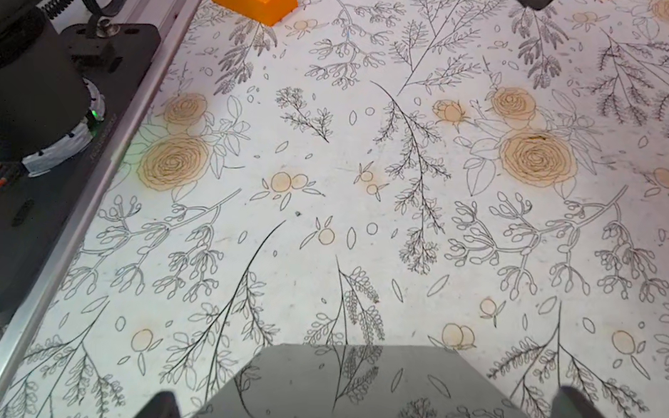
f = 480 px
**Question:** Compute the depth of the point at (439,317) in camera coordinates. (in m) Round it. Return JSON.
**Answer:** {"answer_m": 0.21}

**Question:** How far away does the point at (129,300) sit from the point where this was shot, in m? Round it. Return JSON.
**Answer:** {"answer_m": 0.23}

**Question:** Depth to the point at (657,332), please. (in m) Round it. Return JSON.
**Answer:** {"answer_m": 0.20}

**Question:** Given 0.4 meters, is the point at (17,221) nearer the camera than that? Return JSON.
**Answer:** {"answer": true}

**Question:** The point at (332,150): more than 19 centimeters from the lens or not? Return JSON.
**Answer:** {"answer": true}

